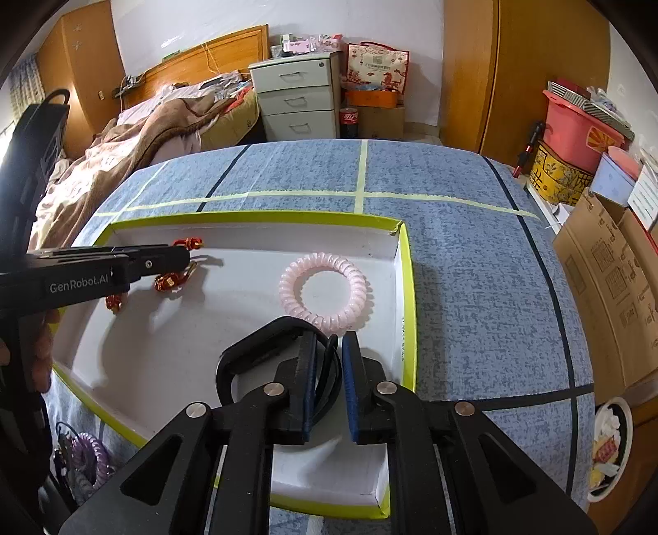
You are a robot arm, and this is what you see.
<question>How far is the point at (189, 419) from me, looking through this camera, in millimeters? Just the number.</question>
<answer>56</answer>
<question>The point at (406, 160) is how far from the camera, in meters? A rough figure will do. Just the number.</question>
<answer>0.24</answer>
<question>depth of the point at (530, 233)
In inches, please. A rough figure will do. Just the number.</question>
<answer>7</answer>
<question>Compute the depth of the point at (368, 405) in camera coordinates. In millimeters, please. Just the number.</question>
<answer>69</answer>
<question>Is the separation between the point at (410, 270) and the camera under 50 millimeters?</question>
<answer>No.</answer>
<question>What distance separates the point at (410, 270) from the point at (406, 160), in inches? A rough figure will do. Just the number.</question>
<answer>7</answer>
